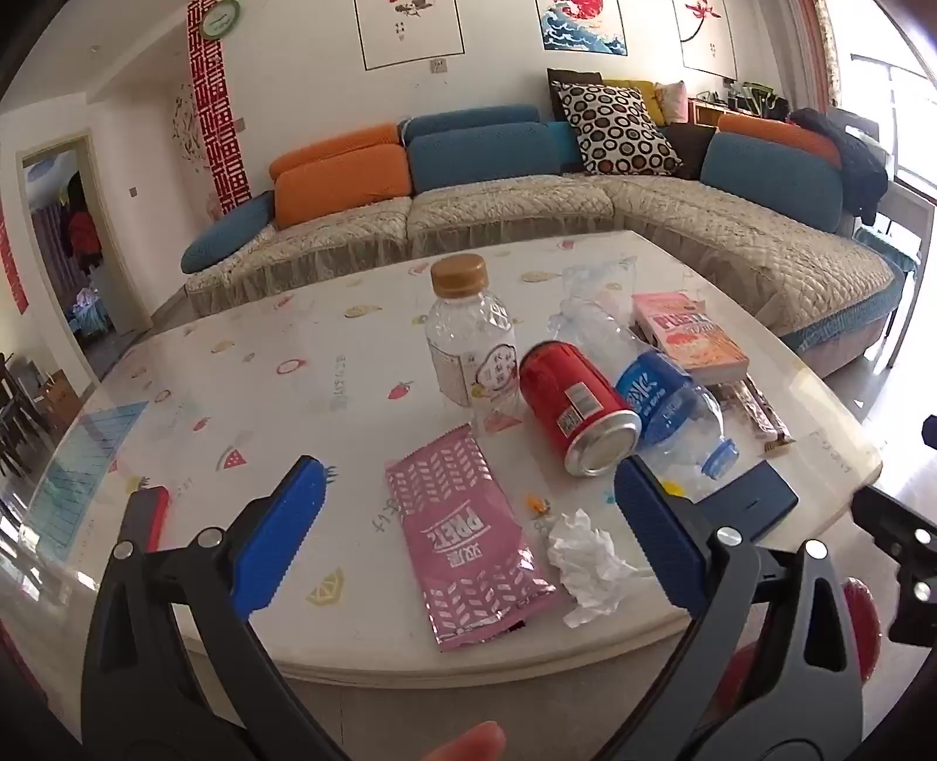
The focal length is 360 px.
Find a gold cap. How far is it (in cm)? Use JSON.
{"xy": [457, 276], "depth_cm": 23.7}
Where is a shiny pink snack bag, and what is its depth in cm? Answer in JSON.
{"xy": [479, 579], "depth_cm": 19.9}
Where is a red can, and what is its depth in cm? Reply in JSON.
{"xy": [587, 418], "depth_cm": 22.9}
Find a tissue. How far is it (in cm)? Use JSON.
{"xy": [597, 577], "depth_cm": 18.5}
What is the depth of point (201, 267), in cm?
120.5
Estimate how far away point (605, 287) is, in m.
0.50
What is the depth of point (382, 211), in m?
1.29
